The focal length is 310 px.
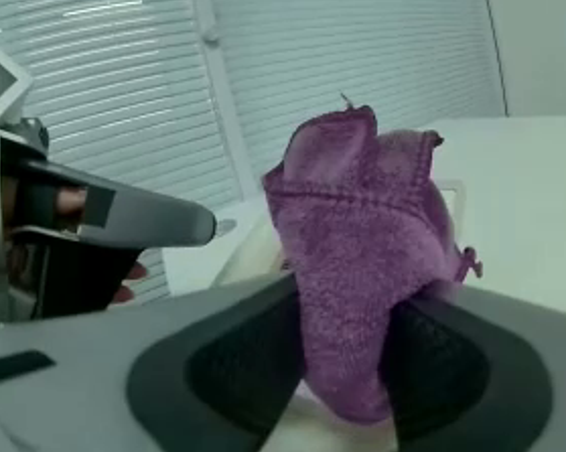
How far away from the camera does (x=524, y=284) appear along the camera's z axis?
0.717 feet

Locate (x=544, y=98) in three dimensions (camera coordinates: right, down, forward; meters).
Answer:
(0.970, -0.406, 0.820)

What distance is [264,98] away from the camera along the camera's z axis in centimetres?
61.0

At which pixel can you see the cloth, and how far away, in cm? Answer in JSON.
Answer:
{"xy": [356, 221], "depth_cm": 9.2}

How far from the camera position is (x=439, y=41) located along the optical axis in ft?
2.487

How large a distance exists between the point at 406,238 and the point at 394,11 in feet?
2.837

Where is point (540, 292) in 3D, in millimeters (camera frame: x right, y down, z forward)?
(196, 68, 203)

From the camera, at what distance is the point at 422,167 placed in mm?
93

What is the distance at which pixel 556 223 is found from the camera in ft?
0.832

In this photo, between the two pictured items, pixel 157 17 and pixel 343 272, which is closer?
pixel 343 272

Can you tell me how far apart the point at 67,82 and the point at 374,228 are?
59.9 cm

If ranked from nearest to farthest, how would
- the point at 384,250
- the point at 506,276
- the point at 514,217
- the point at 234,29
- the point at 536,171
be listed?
the point at 384,250
the point at 506,276
the point at 514,217
the point at 536,171
the point at 234,29

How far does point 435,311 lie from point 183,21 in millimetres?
627

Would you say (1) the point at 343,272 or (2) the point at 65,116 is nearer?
(1) the point at 343,272

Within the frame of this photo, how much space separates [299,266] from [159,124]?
21.23 inches

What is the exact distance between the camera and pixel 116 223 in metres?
0.151

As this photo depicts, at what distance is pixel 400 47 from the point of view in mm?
709

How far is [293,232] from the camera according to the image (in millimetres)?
100
